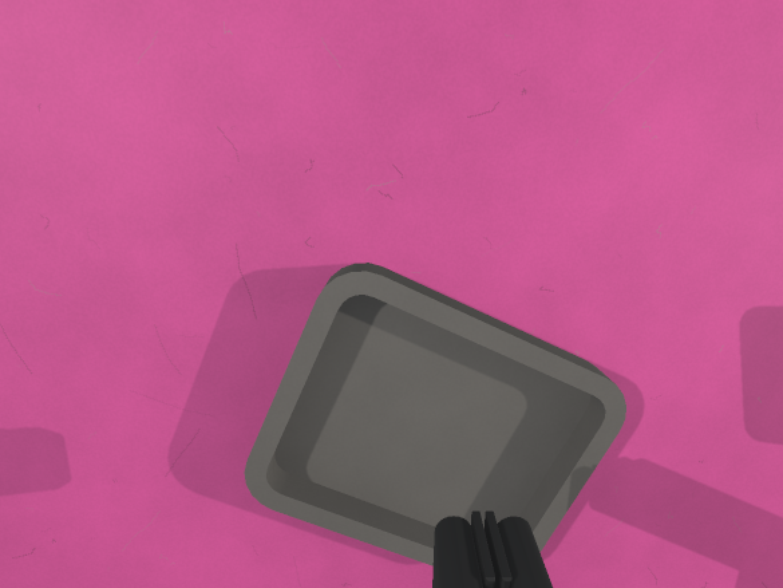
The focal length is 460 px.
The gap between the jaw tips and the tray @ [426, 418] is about 6 centimeters.
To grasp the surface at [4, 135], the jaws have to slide left.
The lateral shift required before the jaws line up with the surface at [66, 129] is 10 centimeters to the left.
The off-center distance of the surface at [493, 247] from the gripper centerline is 1 centimeter to the right.
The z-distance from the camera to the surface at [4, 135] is 12 centimeters.
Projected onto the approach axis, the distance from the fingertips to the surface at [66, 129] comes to 5 centimeters.
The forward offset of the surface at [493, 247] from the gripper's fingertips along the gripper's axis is 6 centimeters.
